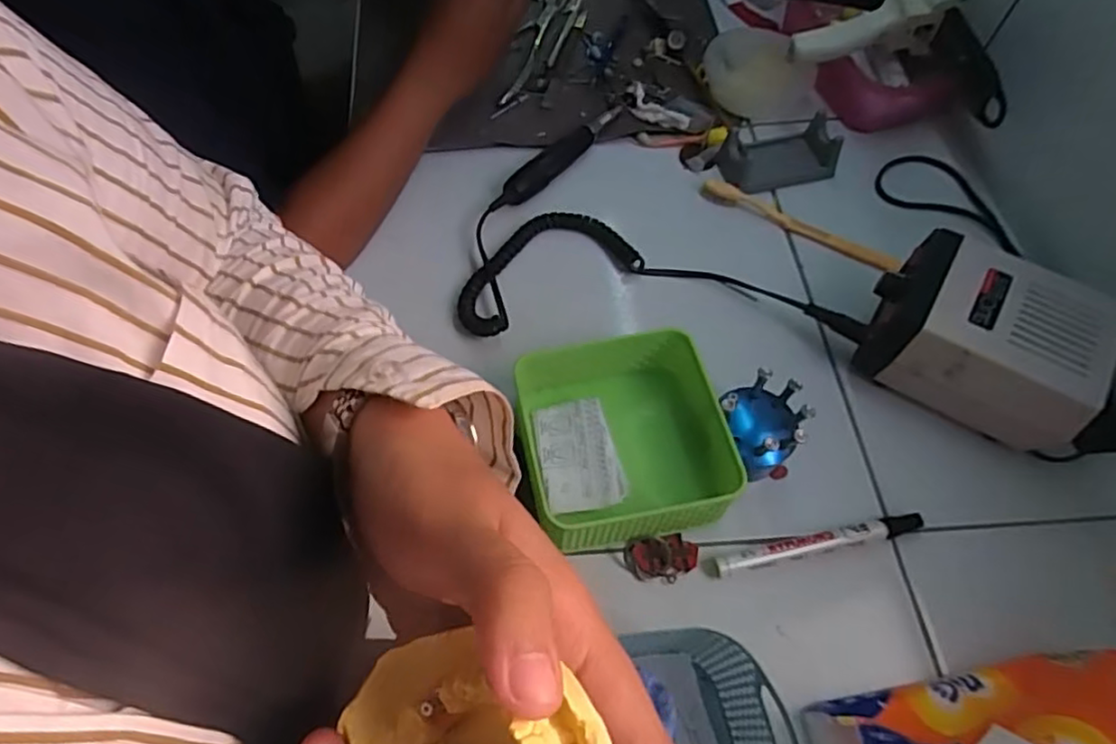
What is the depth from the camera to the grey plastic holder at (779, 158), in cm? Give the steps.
Edge pixels: (715, 164), (842, 145)
Physical size parallel to the image plane ~ 11.8 cm
Size in pixels = sqrt((842 - 715)**2 + (164 - 145)**2) = 128 px
Focal length ~ 670 px
Depth = focal length * physical size / size in pixels = 670 * 11.8 / 128 = 61.8 cm
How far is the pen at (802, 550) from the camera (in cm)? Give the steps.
Edge pixels: (706, 568), (923, 520)
Physical size parallel to the image plane ~ 15.2 cm
Size in pixels = sqrt((923 - 706)**2 + (568 - 520)**2) = 222 px
Depth = focal length * physical size / size in pixels = 670 * 15.2 / 222 = 45.9 cm
